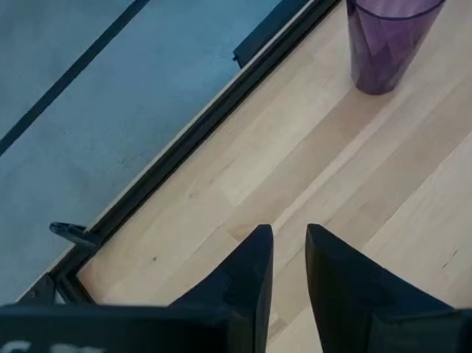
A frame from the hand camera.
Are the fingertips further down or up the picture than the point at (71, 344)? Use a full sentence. The fingertips are further up in the picture.
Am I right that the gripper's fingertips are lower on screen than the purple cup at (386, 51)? Yes.
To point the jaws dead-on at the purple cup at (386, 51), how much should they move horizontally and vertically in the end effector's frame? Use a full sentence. The alignment correction needed for the purple cup at (386, 51) in the gripper's own frame is 12.0 cm to the right and 6.3 cm up.
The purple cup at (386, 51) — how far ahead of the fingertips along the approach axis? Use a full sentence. In the pointing direction, the distance still to close between the jaws and the purple cup at (386, 51) is 26.6 cm.
